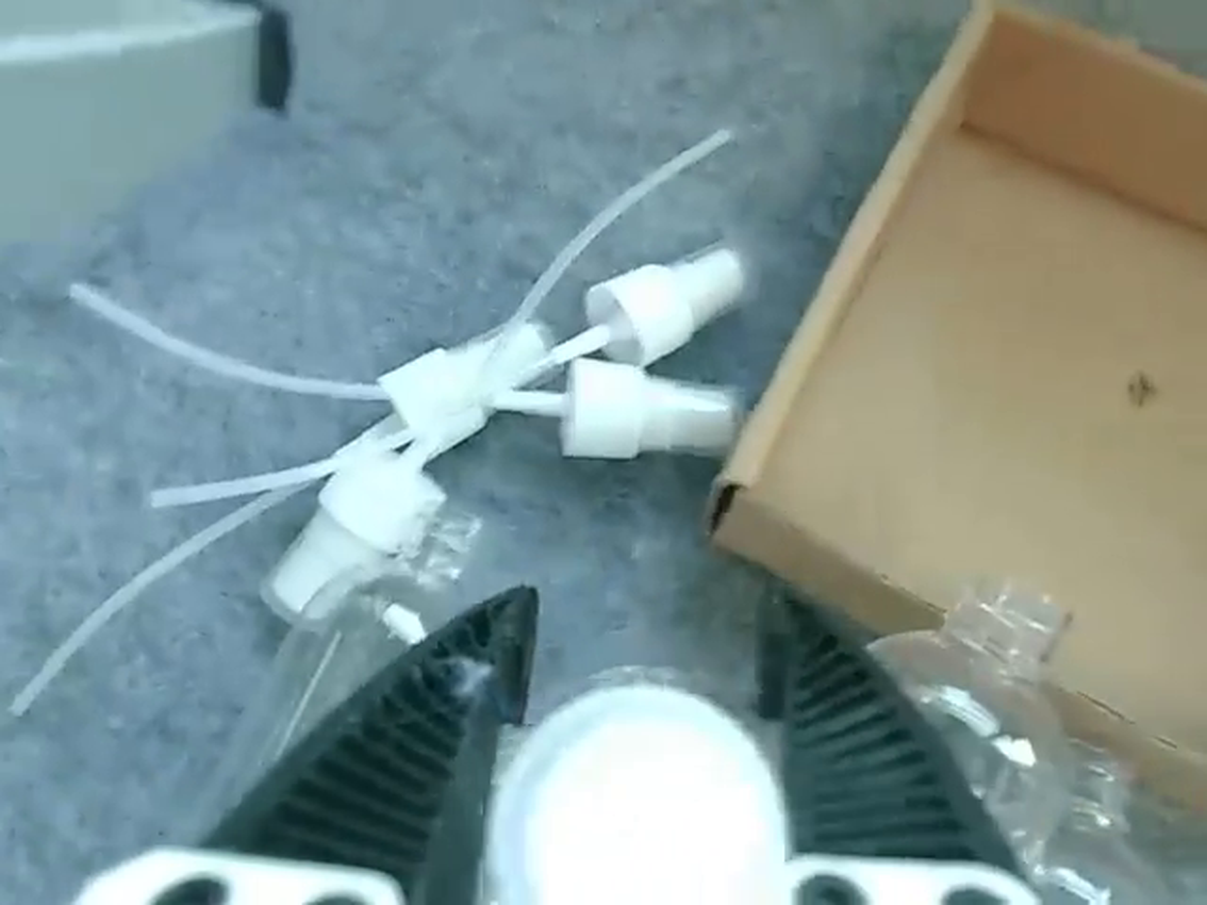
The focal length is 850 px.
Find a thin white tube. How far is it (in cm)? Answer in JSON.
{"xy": [85, 296], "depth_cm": 22.0}
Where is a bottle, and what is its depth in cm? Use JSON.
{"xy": [970, 674], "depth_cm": 13.9}
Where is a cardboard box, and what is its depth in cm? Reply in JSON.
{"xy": [983, 406], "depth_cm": 21.8}
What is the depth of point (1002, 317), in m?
0.227
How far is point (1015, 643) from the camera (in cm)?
13.9
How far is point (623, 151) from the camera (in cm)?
24.1
